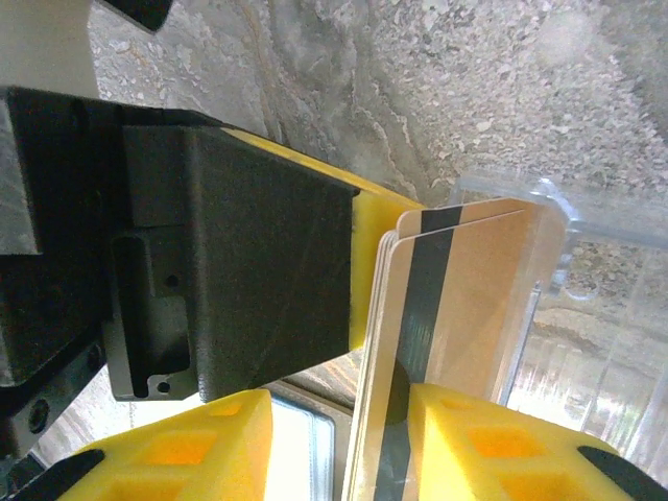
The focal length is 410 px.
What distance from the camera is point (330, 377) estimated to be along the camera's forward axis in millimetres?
167

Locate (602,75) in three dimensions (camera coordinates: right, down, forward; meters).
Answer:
(0.065, -0.042, 0.097)

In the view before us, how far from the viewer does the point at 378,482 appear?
93 millimetres

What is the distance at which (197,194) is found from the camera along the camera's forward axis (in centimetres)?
7.7

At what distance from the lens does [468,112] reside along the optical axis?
4.53 inches

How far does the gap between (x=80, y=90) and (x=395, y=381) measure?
103 millimetres

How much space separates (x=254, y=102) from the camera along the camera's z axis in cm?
15.3

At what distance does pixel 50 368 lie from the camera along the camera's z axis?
0.080 m

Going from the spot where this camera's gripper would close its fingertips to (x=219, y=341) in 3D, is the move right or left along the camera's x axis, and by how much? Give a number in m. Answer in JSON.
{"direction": "left", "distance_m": 0.025}

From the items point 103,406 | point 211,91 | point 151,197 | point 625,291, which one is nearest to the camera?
point 151,197

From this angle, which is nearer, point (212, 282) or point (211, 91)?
point (212, 282)

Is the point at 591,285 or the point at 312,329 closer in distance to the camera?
the point at 312,329

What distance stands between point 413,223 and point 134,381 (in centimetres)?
7.2

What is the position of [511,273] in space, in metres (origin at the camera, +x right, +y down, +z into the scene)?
(0.048, 0.006, 0.111)

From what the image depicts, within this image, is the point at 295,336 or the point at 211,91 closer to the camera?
the point at 295,336

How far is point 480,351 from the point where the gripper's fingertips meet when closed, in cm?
4.3

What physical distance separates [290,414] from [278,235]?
130mm

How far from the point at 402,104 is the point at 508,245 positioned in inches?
2.10

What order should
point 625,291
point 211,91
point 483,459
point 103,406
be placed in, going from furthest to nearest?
1. point 103,406
2. point 211,91
3. point 625,291
4. point 483,459

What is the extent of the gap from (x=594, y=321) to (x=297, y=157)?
0.093m

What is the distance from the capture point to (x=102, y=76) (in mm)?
196

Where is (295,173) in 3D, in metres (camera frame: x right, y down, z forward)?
(-0.008, -0.015, 0.078)

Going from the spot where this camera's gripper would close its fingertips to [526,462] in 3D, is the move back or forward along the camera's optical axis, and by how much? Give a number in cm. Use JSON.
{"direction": "back", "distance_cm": 3.4}

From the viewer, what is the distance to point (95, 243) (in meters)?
0.080

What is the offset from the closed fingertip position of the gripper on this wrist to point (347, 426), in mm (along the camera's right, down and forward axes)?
(4, 37, 75)

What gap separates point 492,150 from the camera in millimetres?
114
